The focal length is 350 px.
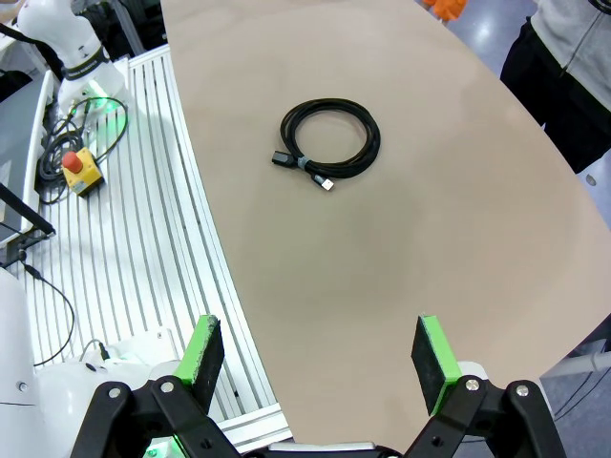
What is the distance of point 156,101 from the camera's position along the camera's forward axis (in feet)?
2.529

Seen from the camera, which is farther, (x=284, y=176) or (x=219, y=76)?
(x=219, y=76)

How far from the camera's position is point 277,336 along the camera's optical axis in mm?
402

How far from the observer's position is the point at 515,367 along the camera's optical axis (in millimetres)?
369

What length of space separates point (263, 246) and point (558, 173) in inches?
20.18

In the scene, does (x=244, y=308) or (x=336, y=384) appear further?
(x=244, y=308)

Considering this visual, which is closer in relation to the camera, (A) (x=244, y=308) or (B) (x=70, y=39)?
(A) (x=244, y=308)

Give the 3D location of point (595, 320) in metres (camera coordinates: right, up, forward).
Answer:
(0.442, -0.121, 0.381)

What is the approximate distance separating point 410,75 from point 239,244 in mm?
434

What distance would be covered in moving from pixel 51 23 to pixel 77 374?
2.320 ft

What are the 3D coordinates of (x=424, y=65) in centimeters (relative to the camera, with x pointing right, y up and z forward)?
(22.8, 33.9, 57.7)

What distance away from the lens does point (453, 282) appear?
417mm

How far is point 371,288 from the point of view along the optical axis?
420mm

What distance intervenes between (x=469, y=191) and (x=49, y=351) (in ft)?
2.694

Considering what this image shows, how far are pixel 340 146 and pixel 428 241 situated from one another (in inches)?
7.56

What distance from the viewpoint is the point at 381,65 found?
22.69 inches

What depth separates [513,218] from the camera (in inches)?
17.70

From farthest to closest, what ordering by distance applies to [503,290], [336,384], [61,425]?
1. [503,290]
2. [336,384]
3. [61,425]

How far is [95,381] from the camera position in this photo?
1.024 ft

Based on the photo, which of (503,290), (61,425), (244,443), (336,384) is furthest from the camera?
(244,443)

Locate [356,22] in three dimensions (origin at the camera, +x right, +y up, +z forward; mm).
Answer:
(110, 476, 640)

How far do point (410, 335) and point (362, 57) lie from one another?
502mm

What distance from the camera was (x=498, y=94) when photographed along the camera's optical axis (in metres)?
0.549
